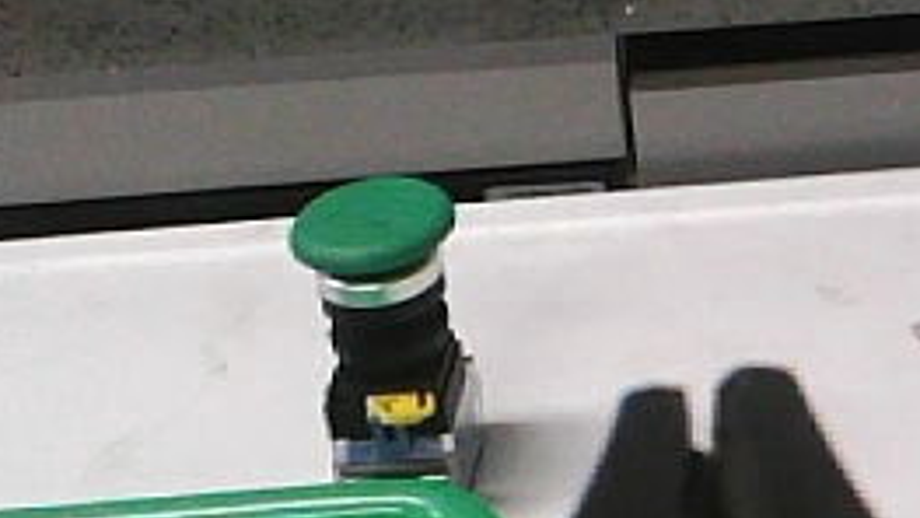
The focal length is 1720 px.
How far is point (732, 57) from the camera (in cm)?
56.1
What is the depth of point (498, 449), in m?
0.442
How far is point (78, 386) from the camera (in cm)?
48.4
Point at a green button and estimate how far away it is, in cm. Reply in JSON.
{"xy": [365, 232], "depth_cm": 39.2}
